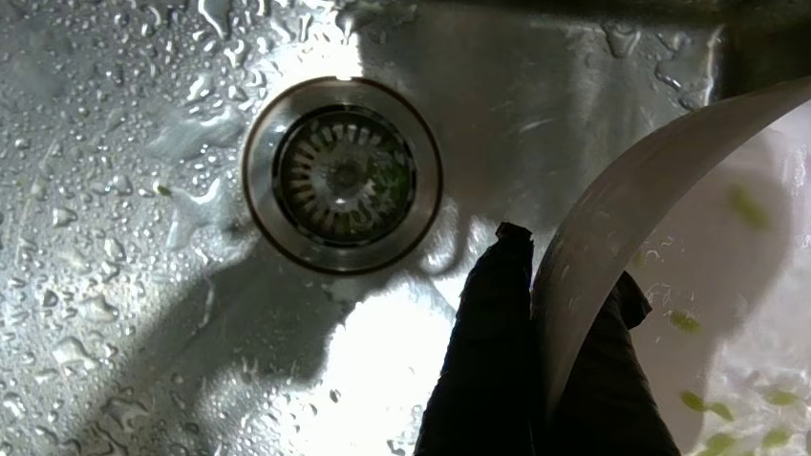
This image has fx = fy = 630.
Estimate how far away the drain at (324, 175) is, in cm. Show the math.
Physical size ≈ 12.2 cm
Edge pixels: (244, 175), (439, 175)
Size in pixels = 439 − 244 = 195 px
Distance = focal length × physical size / size in pixels = 630 × 12.2 / 195 = 39.4 cm
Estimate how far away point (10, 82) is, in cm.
35.0
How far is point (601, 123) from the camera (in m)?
0.415
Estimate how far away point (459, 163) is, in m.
0.407
